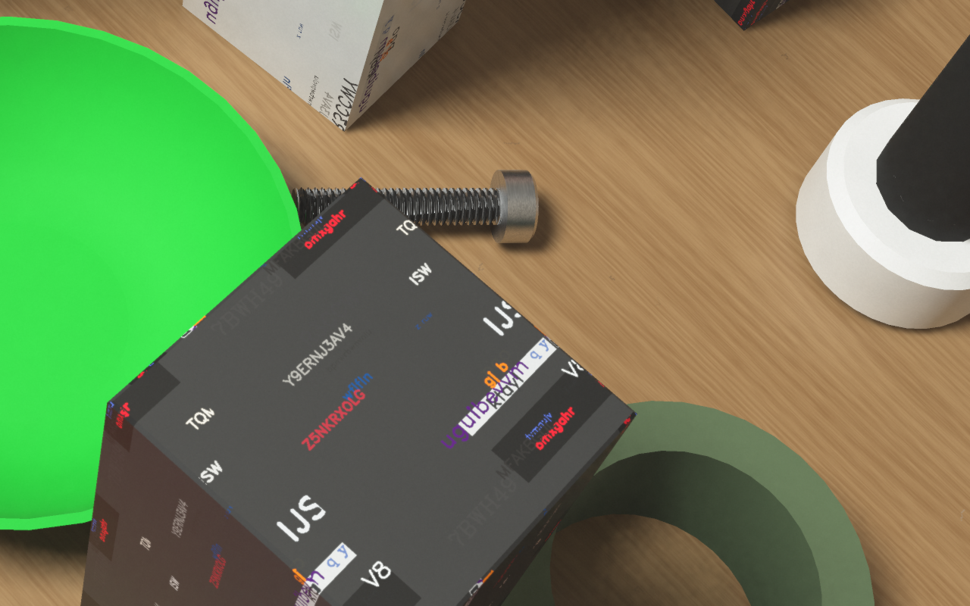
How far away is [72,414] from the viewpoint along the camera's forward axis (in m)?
0.545

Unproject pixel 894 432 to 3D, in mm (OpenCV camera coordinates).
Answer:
(129, 41, 608)

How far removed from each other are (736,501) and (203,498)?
0.783ft

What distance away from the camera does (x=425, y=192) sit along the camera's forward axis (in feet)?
1.942

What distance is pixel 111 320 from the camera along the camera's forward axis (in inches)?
22.09

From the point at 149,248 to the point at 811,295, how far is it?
21.2 cm

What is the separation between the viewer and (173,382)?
13.68 inches

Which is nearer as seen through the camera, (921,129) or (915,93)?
(921,129)

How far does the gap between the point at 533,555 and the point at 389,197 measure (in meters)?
0.190

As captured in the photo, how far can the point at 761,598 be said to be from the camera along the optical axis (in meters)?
0.562

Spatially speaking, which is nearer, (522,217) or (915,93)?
(522,217)

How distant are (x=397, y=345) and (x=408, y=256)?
1.9 cm

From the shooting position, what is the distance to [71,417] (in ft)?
1.786

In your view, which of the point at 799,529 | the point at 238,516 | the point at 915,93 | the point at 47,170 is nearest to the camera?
the point at 238,516

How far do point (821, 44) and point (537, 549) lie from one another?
0.312m

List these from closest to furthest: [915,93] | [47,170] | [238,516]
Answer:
[238,516] → [47,170] → [915,93]

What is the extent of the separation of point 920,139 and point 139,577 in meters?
0.292

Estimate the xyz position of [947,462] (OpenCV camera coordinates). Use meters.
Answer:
(0.146, 0.050, 0.607)

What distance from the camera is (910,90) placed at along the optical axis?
67.4cm

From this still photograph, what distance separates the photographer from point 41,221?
1.872 ft

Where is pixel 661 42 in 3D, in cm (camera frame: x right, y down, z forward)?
(6.0, -8.9, 66.0)

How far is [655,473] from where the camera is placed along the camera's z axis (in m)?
0.546

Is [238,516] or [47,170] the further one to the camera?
[47,170]
